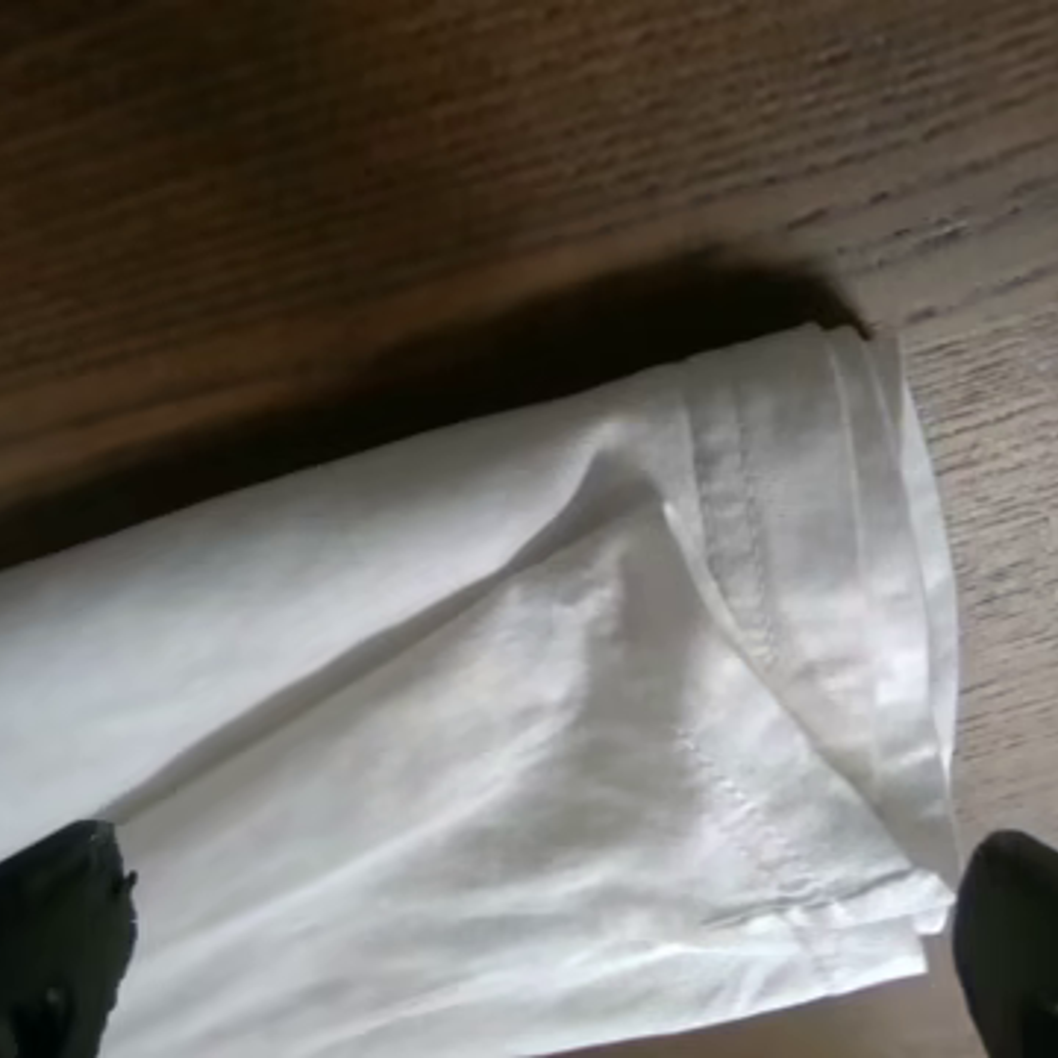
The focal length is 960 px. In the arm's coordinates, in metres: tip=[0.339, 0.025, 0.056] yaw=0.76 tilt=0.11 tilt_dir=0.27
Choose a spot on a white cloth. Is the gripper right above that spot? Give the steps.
White cloth: pixel (489, 700)
Spot straight below the gripper: (512, 619)
Gap right in the picture ≈ -0.004 m
Gap up in the picture ≈ -0.014 m
Picture right, in the arm's axes = (cos(yaw), sin(yaw)) = (cos(0.76), sin(0.76)) = (0.725, 0.689)
Picture up, in the arm's axes = (-sin(yaw), cos(yaw)) = (-0.689, 0.725)
Move = gap right * picture right + gap up * picture up = -0.004 * (0.725, 0.689) + (-0.014) * (-0.689, 0.725) = (0.007, -0.013) m
Goal = tip + move = (0.339, 0.025) + (0.007, -0.013) = (0.346, 0.012) m
Length of the move = sqrt(0.007^2 + (-0.013)^2) = 0.015 m
Lined up (within 0.02 m)? 0.015 < 0.02, so yes
